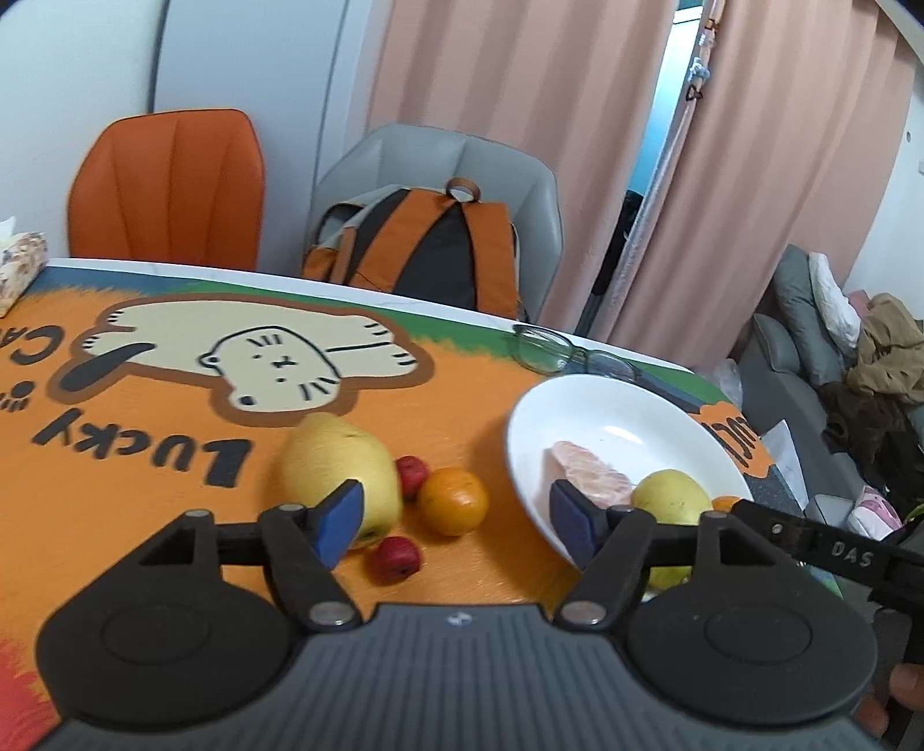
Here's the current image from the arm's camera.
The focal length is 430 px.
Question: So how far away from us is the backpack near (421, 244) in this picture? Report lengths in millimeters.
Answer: It's roughly 659 millimeters from the lens.

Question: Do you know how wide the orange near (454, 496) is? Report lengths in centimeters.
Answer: Roughly 3.8 centimeters.

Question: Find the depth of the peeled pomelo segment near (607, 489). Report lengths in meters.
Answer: I'd estimate 0.236 meters.

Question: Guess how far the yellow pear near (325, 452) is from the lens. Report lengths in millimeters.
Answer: 199 millimeters or so.

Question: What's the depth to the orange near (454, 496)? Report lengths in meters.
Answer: The camera is 0.229 meters from the orange near (454, 496).

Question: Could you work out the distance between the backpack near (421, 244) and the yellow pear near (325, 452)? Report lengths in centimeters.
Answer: Roughly 52.7 centimeters in a straight line.

